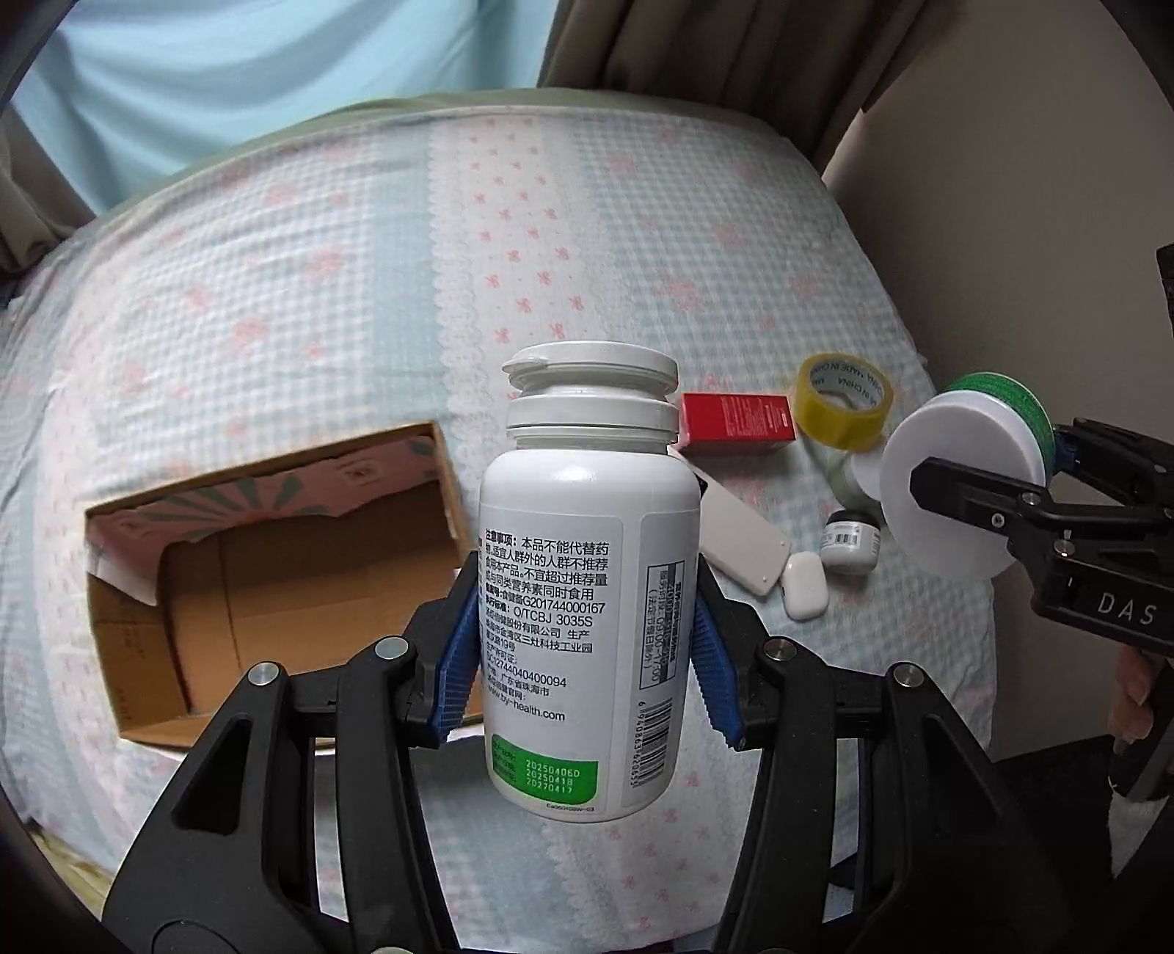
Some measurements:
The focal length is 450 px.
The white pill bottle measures 5 cm across.
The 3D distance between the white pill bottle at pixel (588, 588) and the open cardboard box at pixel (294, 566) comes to 30 cm.
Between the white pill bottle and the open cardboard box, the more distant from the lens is the open cardboard box.
